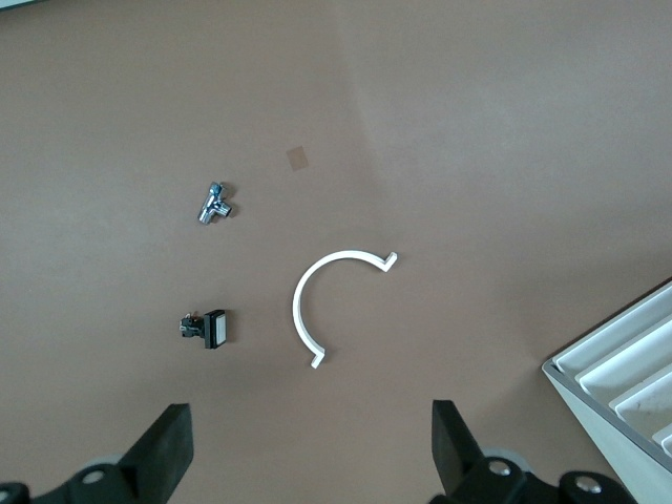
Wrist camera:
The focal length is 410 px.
How far does pixel (163, 392) lie from the point of view of this shot?
Answer:
60.7 centimeters
Which is closer: pixel (457, 37), pixel (165, 443)?
Answer:
Pixel (165, 443)
Is pixel (126, 148) out past 40 centimeters from the camera? Return a boolean.
Answer:
True
What distance separates pixel (175, 233) from the camera?
Answer:
58.2 centimeters
Measure how far pixel (126, 148) and pixel (175, 233) are from each other.
Answer:
13.7 centimeters
Estimate the camera's range to pixel (402, 285).
Answer:
58.1 centimeters
So is pixel (599, 26) further from the camera than 28 centimeters, would you say? Return a boolean.
Answer:
True
